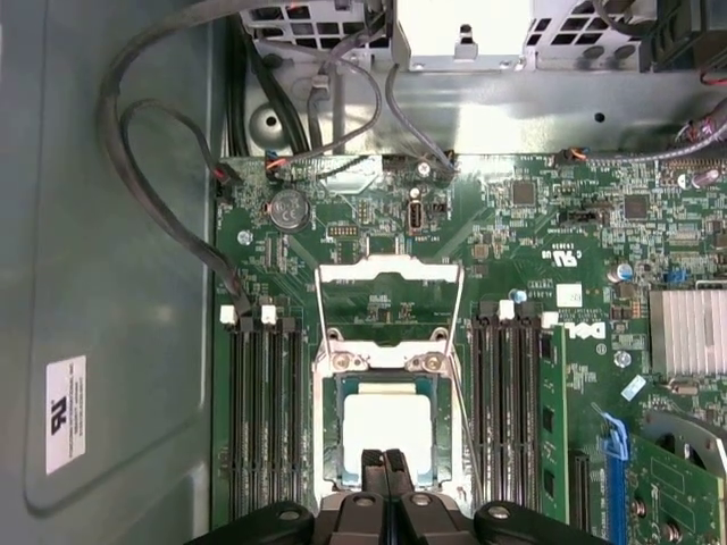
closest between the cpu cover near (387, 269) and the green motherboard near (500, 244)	the cpu cover
